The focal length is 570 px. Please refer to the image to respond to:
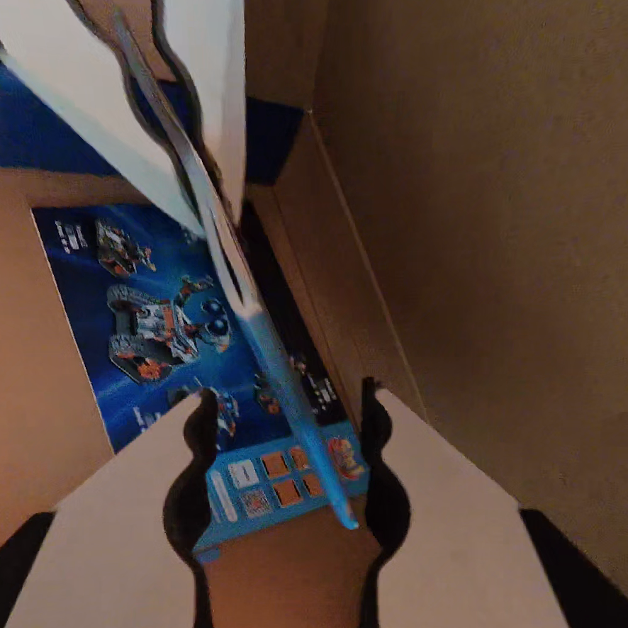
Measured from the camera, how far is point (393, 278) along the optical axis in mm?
268

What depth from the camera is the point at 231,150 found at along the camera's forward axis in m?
0.171

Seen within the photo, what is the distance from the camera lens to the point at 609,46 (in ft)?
0.506

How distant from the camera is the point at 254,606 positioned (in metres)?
0.232

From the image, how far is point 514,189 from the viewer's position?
190mm

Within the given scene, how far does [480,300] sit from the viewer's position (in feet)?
0.692

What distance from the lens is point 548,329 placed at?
0.180m

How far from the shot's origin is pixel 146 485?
0.302 ft

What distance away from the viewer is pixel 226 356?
0.970 ft
